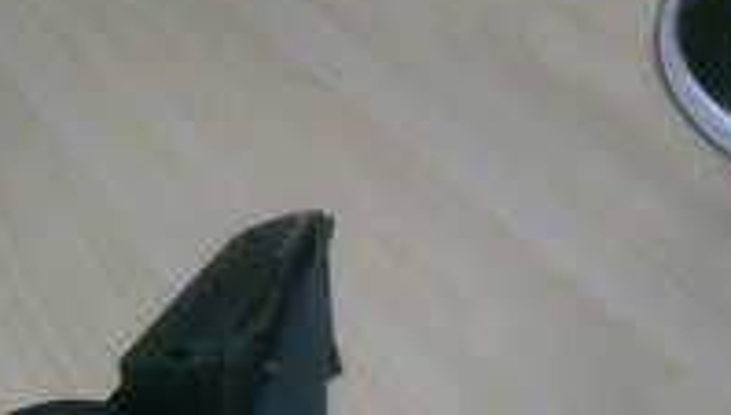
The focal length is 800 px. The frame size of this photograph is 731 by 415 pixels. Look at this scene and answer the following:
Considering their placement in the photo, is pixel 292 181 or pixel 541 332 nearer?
pixel 541 332

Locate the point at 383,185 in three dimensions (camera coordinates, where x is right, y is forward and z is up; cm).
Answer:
(0.7, 24.2, 0.7)

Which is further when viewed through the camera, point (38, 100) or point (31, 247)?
point (38, 100)

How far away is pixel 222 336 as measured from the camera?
0.072 metres

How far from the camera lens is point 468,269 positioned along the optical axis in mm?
215

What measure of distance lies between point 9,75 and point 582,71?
21.5cm

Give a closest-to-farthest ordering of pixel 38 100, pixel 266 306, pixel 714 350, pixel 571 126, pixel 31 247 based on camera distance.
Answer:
1. pixel 266 306
2. pixel 714 350
3. pixel 571 126
4. pixel 31 247
5. pixel 38 100

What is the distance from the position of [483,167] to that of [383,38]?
0.074 metres

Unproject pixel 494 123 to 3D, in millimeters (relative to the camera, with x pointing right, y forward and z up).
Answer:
(41, 246, 26)

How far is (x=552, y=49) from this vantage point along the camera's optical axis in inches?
10.23

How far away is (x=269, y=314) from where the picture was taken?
0.080 meters

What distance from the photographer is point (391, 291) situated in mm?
217

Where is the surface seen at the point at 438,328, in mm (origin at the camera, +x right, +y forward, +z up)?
(20, 206, -31)

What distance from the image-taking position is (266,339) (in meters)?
0.078

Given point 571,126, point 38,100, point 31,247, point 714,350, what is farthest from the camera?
point 38,100

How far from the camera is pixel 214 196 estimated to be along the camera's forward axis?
257 mm

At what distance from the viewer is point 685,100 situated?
8.89 inches

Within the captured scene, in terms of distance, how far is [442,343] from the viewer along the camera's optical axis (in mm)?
203

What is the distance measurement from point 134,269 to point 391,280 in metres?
0.078

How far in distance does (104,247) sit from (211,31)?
0.099m

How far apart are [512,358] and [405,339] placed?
0.093 feet

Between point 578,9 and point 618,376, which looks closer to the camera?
point 618,376

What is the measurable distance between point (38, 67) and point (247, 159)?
4.34 inches
